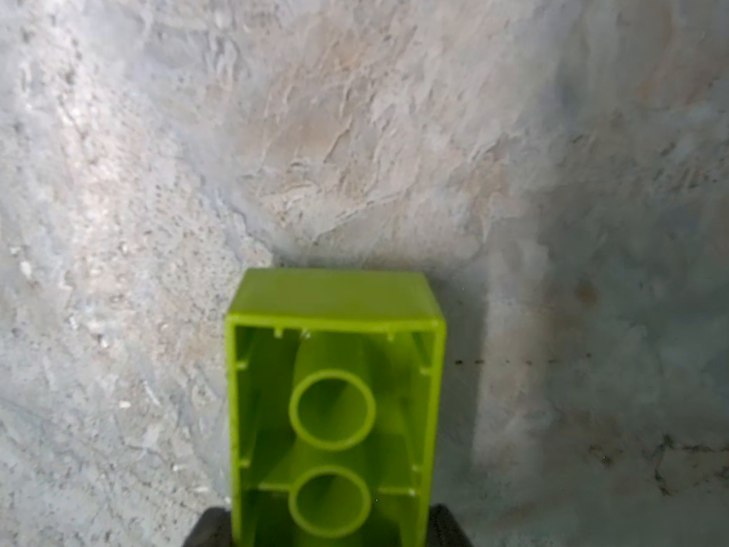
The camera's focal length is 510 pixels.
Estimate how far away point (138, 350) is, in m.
0.11
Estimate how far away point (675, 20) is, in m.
0.09
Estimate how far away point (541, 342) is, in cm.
10.6
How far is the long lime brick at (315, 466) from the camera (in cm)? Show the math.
Real span ≈ 3.3 cm
Opposite edges: (232, 464), (430, 470)
Apparent span = √((430 − 232)² + (470 − 464)²) = 198 px
Distance from the camera = focal length × real span / apparent span = 510 × 3.3 / 198 = 8.5 cm
